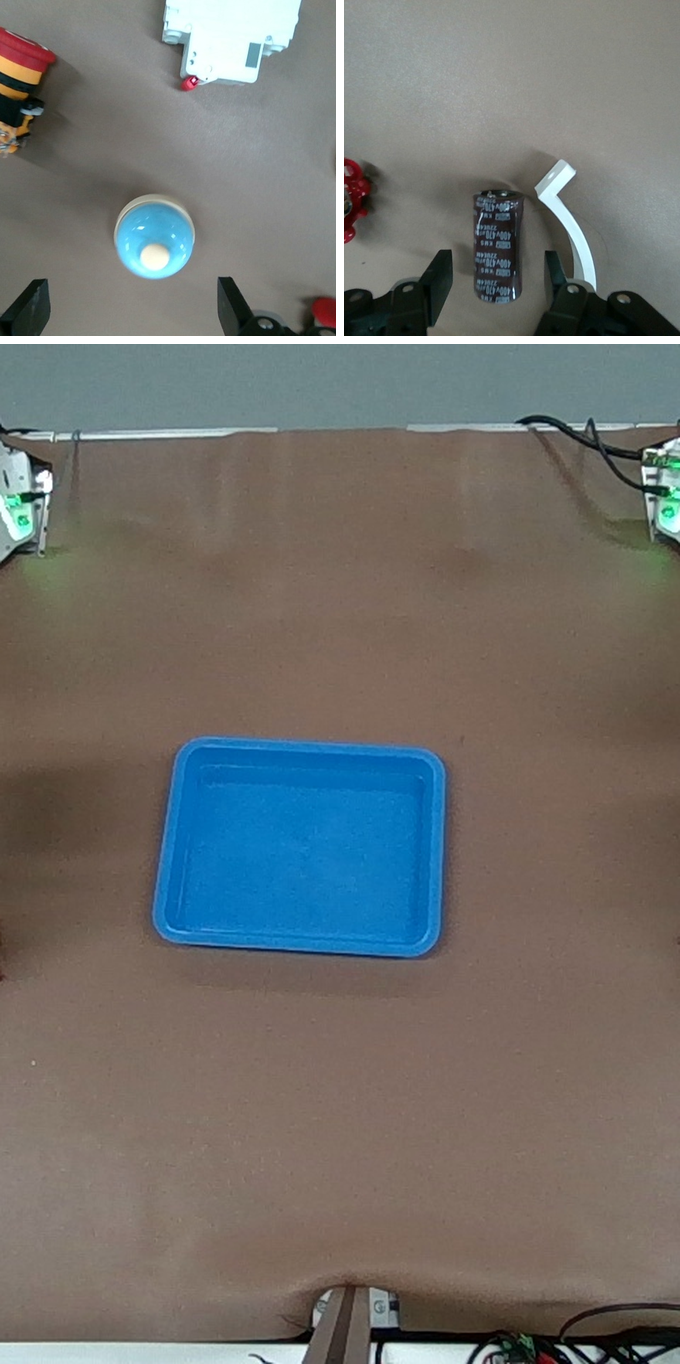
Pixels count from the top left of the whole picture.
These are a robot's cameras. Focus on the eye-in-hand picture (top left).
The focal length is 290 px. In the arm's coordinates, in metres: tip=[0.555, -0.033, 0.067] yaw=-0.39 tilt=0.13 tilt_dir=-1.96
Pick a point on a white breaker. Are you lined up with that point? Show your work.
White breaker: pixel (231, 39)
Going straight down, the gripper lands at: (135, 250)
Offset right in the picture ≈ 0.061 m
Offset up in the picture ≈ 0.136 m
Picture right, in the arm's axes = (cos(yaw), sin(yaw)) = (cos(-0.39), sin(-0.39)) = (0.925, -0.380)
Picture up, in the arm's axes = (-sin(yaw), cos(yaw)) = (0.380, 0.925)
Move = offset right * picture right + offset up * picture up = 0.061 * (0.925, -0.380) + 0.136 * (0.380, 0.925) = (0.108, 0.103) m
Target = tip + move = (0.555, -0.033) + (0.108, 0.103) = (0.663, 0.070) m
Length of the move = sqrt(0.108^2 + 0.103^2) = 0.149 m
Lined up (within 0.02 m)? 0.149 >= 0.02, so no
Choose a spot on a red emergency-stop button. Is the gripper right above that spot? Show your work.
Red emergency-stop button: pixel (6, 95)
Going straight down, the gripper lands at: (135, 250)
Offset right in the picture ≈ -0.081 m
Offset up in the picture ≈ 0.106 m
Picture right, in the arm's axes = (cos(yaw), sin(yaw)) = (cos(-0.39), sin(-0.39)) = (0.925, -0.380)
Picture up, in the arm's axes = (-sin(yaw), cos(yaw)) = (0.380, 0.925)
Move = offset right * picture right + offset up * picture up = -0.081 * (0.925, -0.380) + 0.106 * (0.380, 0.925) = (-0.035, 0.129) m
Target = tip + move = (0.555, -0.033) + (-0.035, 0.129) = (0.520, 0.096) m
Length of the move = sqrt((-0.035)^2 + 0.129^2) = 0.134 m
Lined up (within 0.02 m)? 0.134 >= 0.02, so no
